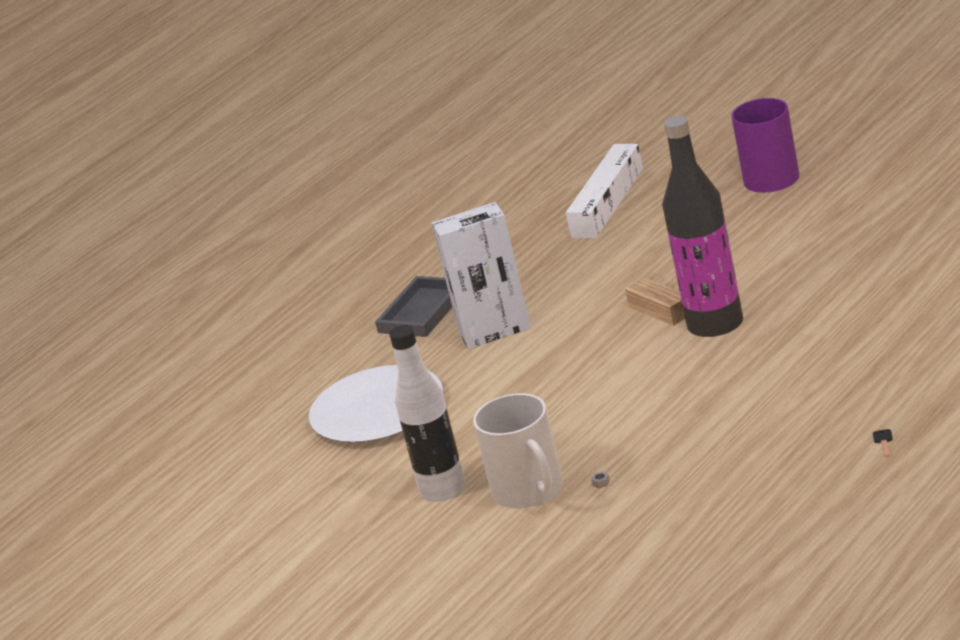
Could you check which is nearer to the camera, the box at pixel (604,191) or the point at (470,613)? point at (470,613)
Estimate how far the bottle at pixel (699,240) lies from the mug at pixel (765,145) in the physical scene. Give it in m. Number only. 0.39
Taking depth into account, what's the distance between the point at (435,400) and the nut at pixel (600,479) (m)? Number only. 0.22
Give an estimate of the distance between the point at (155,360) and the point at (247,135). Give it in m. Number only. 0.69
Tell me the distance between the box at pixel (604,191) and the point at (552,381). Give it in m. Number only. 0.44
